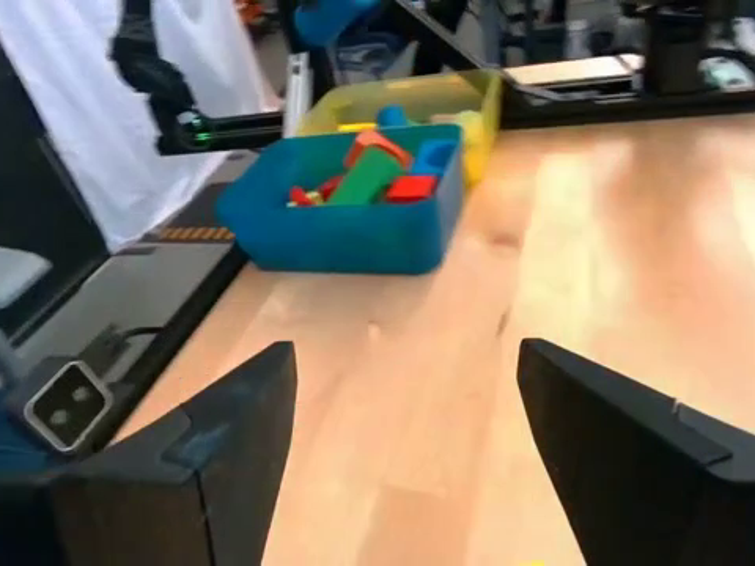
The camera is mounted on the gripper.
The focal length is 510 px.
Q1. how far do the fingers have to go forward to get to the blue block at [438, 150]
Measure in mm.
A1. 324

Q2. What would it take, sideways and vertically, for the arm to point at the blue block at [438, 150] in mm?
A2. 58 right, then 13 up

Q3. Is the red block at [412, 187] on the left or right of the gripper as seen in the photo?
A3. right

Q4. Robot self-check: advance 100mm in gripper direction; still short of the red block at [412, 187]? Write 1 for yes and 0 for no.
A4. 1

